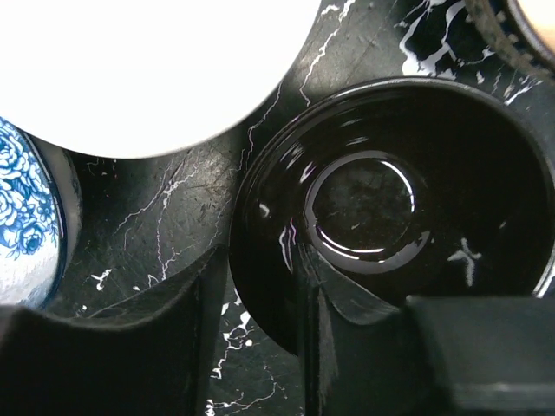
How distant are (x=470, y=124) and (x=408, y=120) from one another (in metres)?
0.020

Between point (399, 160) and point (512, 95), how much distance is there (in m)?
0.062

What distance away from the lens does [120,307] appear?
0.080 m

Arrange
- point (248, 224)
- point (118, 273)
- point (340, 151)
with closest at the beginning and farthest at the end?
point (248, 224), point (340, 151), point (118, 273)

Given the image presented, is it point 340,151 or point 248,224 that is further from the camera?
point 340,151

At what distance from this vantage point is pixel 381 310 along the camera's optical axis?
72 mm

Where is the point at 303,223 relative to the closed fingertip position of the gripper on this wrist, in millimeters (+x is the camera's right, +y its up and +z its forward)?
(20, 11, 14)

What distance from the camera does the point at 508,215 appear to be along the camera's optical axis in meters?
0.125

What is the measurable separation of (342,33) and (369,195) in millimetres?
73

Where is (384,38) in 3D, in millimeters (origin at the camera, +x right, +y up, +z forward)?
(47, 76, 149)

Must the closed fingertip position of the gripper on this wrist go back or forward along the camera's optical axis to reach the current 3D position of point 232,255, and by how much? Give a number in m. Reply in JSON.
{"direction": "back", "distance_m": 0.031}

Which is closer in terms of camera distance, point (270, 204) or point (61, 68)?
point (61, 68)

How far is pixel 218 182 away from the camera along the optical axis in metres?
0.170

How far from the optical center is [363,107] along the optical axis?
112 millimetres

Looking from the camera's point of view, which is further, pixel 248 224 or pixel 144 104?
pixel 248 224

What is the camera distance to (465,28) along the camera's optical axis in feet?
0.482

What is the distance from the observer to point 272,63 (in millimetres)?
93

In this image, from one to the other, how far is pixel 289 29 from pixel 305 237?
0.097 m

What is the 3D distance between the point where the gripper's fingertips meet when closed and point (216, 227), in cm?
3.8

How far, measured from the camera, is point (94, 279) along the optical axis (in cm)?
18.8

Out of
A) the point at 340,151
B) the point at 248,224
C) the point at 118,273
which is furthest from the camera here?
the point at 118,273

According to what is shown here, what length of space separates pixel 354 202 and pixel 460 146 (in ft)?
0.174

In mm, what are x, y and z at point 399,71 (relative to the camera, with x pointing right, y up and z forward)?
(55, 63, 153)

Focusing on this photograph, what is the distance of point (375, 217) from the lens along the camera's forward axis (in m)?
0.165

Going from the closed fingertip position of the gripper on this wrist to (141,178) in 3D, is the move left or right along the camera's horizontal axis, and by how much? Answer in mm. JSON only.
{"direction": "left", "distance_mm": 60}

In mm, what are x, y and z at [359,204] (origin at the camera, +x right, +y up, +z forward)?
(39, 3, 163)

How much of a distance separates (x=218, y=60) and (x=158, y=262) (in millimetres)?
124
